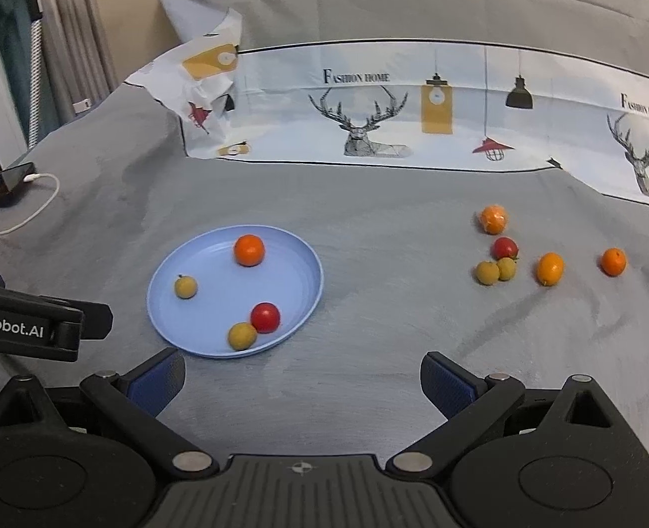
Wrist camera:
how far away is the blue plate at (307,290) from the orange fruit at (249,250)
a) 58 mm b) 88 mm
b)
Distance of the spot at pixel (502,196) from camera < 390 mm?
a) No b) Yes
a)
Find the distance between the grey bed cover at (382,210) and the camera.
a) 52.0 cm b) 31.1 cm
a)
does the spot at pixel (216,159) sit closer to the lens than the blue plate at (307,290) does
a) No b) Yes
a)
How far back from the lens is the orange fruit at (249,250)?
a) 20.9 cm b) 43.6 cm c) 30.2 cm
b)
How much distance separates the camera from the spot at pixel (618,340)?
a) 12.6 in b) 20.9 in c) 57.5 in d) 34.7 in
a)
